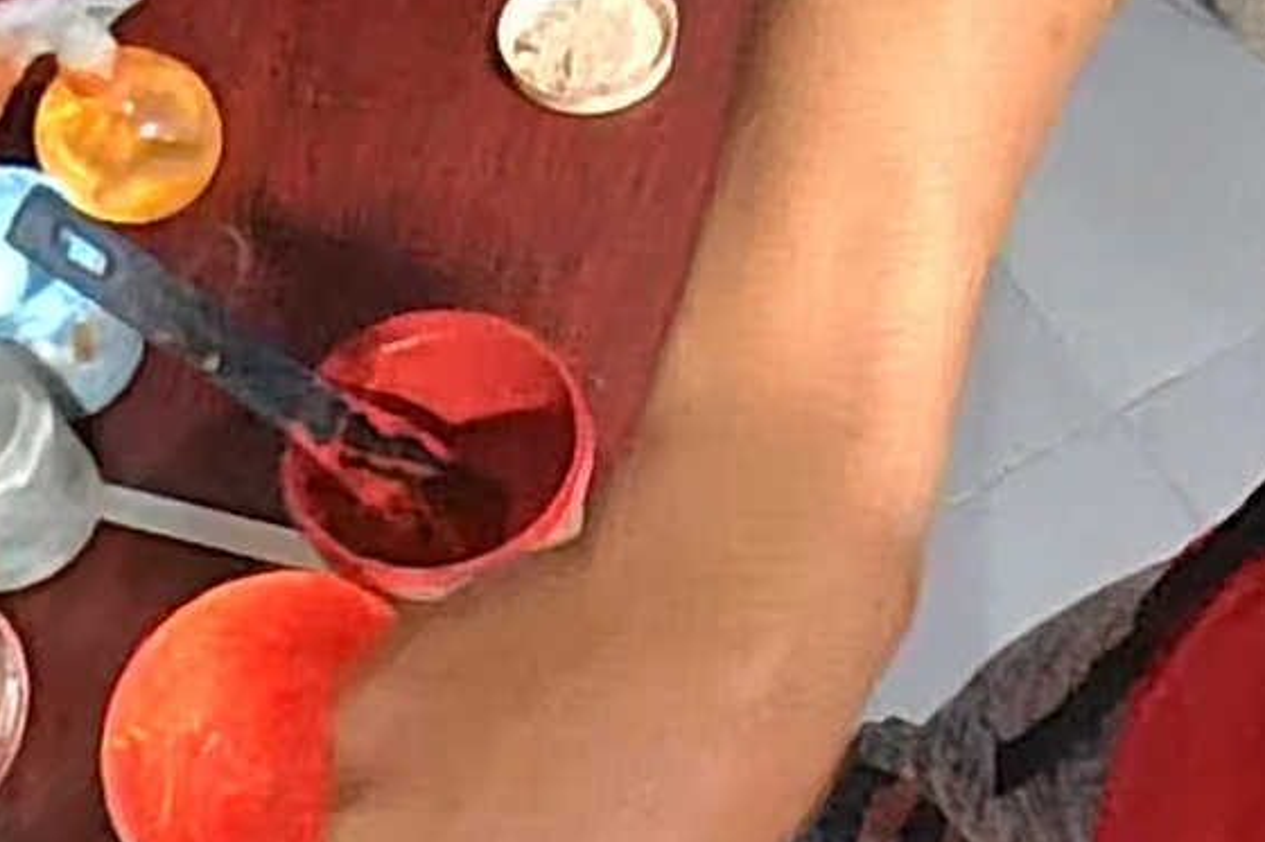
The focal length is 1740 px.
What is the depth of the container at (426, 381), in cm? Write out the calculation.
Endpoints: (281, 455), (595, 453)
Real size: about 14.1 cm
Size in pixels = sqrt((595 - 281)^2 + (455 - 453)^2) = 314 px
Distance from the camera = focal length * real size / size in pixels = 1740 * 14.1 / 314 = 78.1 cm
